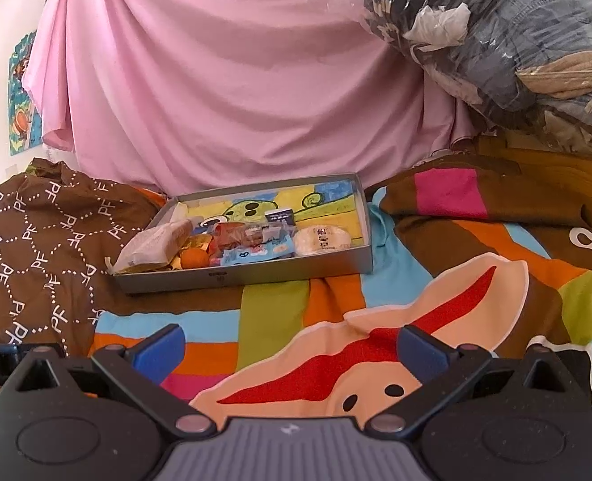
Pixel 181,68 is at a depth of 0.590 m.
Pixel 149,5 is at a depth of 0.550 m.
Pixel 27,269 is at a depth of 0.385 m.
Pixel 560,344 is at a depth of 0.159 m.
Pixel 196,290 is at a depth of 0.405 m.
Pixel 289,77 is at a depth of 0.605 m.
